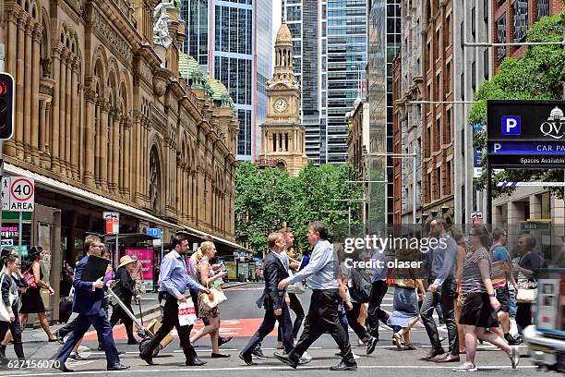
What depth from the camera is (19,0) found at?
32781 millimetres

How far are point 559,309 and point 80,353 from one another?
371 inches

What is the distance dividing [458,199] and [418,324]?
30.5 meters

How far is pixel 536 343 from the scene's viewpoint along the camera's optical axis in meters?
10.7

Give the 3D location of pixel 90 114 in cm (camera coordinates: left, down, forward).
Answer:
(786, -305, 4334)

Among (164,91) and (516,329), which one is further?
(164,91)

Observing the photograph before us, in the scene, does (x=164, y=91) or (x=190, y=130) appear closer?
(x=164, y=91)

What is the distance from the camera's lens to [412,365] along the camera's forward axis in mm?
15414

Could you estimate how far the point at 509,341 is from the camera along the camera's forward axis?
18047 millimetres

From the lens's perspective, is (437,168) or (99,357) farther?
(437,168)

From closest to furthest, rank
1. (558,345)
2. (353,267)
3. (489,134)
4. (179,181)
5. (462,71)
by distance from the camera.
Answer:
1. (558,345)
2. (353,267)
3. (489,134)
4. (462,71)
5. (179,181)

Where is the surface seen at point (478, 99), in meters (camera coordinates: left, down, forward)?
(-6.04, -2.74, 32.50)

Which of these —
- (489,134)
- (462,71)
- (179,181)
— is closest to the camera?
(489,134)

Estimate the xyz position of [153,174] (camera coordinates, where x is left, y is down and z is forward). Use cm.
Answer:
(752, -84, 6172)

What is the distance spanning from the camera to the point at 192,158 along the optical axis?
259 feet

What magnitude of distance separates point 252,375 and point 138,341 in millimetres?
7517

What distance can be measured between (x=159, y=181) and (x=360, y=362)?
4796cm

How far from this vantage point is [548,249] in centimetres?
2011

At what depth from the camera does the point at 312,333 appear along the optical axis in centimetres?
1471

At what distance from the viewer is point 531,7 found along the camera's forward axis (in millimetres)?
40875

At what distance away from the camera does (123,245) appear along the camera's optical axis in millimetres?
48969

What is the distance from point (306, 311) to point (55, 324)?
34.7 feet

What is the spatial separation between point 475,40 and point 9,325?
39582mm
